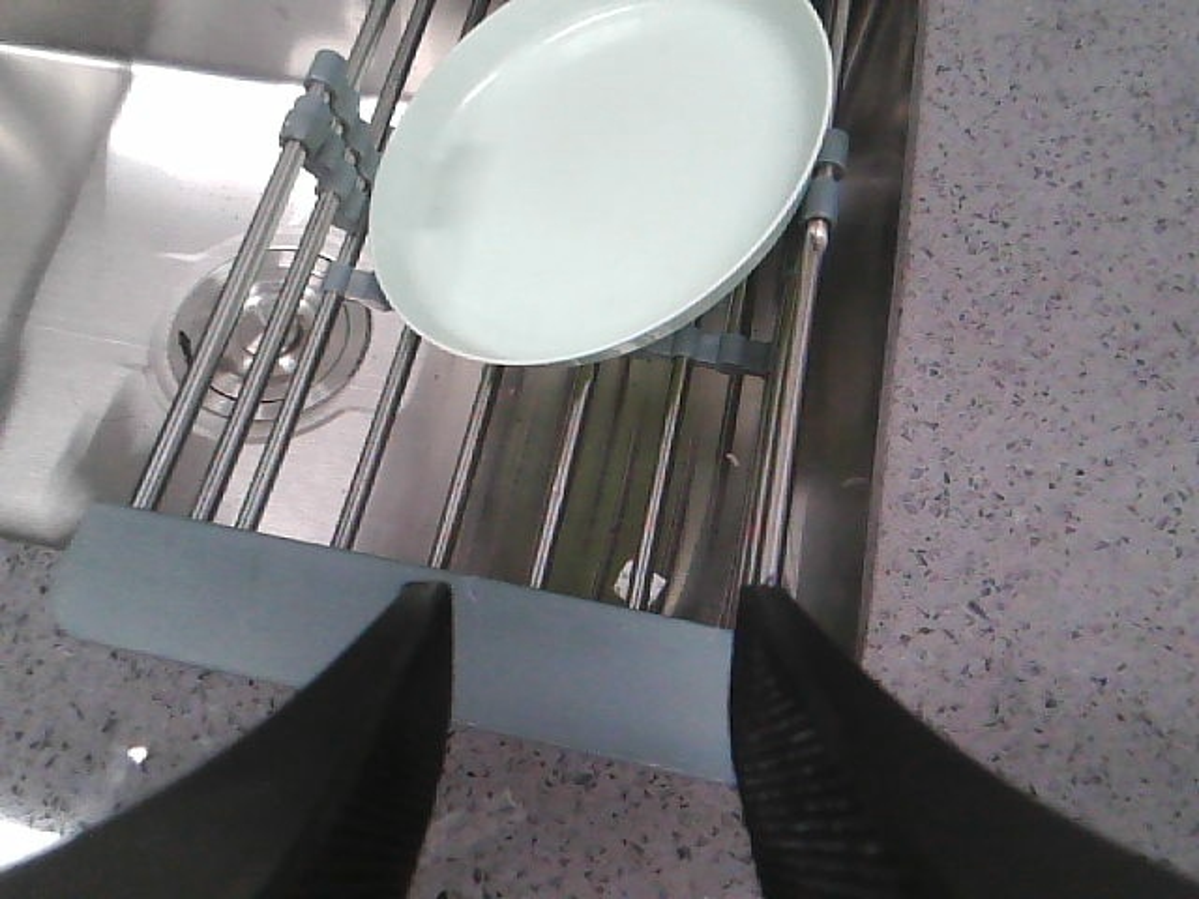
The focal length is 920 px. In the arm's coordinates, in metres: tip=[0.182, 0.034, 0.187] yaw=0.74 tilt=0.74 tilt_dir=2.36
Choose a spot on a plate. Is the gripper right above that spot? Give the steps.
Plate: at (602, 160)
Where the gripper would land: (606, 701)
Offset right in the image ≈ -0.004 m
Offset up in the image ≈ 0.212 m
Image right, in the arm's axes = (cos(yaw), sin(yaw)) = (cos(0.74), sin(0.74)) = (0.738, 0.674)
Image up, in the arm's axes = (-sin(yaw), cos(yaw)) = (-0.674, 0.738)
Move = offset right × image right + offset up × image up = -0.004 × (0.738, 0.674) + 0.212 × (-0.674, 0.738) = (-0.146, 0.154) m
Target = tip + move = (0.182, 0.034) + (-0.146, 0.154) = (0.036, 0.188) m
Length of the move = √((-0.146)² + 0.154²) = 0.212 m
Lined up (within 0.02 m)? 0.212 ≥ 0.02, so no
